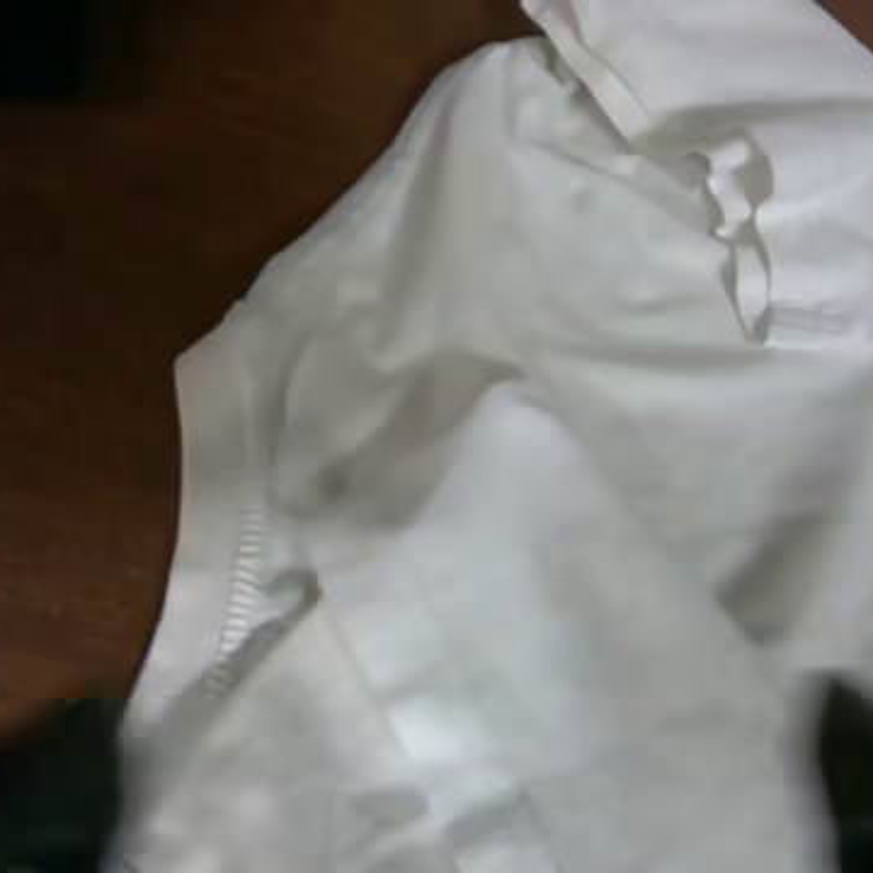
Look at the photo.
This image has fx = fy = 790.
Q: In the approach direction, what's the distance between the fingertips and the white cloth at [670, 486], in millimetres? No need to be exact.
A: 120
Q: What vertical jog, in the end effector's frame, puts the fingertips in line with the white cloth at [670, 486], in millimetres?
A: down: 36
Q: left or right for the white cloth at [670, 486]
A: right
